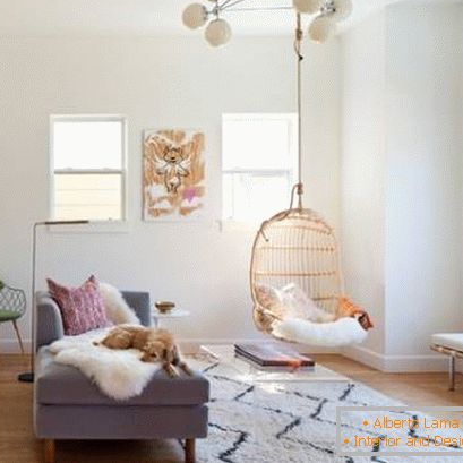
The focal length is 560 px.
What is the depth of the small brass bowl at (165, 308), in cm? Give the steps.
Edges: (154, 306), (176, 306)
Physical size: about 18.1 cm
Size in pixels = 176 - 154 = 22 px
Distance from the camera = focal length * physical size / size in pixels = 560 * 18.1 / 22 = 460.7 cm
